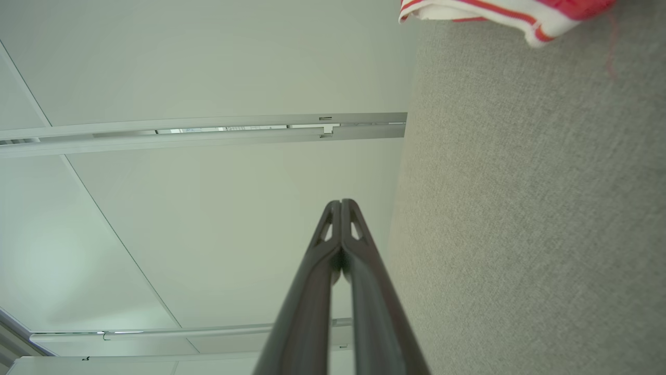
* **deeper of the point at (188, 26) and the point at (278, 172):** point at (278, 172)
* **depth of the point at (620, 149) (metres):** 0.107
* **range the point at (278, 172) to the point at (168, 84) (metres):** 0.339
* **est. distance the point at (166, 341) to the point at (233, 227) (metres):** 0.868
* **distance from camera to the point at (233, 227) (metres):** 0.828
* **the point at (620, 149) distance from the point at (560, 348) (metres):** 0.113
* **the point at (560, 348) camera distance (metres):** 0.140
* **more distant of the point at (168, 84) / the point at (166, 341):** point at (166, 341)
